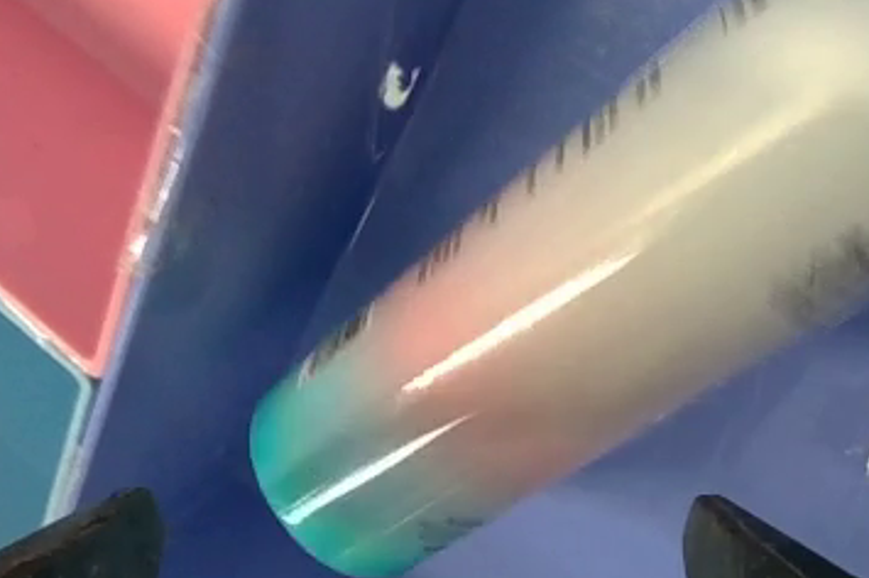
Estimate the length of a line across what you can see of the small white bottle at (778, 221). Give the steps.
Real size ~ 4.3 cm
Opposite edges: (672, 47), (838, 318)
Size in pixels = sqrt((838 - 672)**2 + (318 - 47)**2) = 318 px
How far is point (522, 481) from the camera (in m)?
0.16
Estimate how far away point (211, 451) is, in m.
0.22
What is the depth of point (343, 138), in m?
0.17
